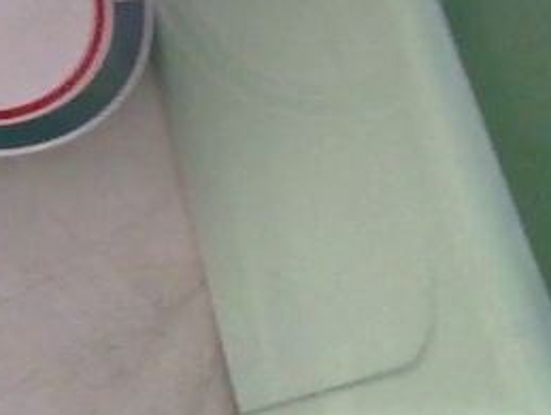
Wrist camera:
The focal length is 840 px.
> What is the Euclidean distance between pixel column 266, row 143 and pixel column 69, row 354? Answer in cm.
My estimate is 11.7 cm.
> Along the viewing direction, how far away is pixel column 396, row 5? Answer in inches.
About 8.9 in from the camera.
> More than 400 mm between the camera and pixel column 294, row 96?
no
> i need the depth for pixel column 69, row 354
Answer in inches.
Estimated at 13.3 in.
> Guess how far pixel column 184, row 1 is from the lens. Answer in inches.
It's 14.7 in away.
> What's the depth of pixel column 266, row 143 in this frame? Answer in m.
The depth is 0.320 m.
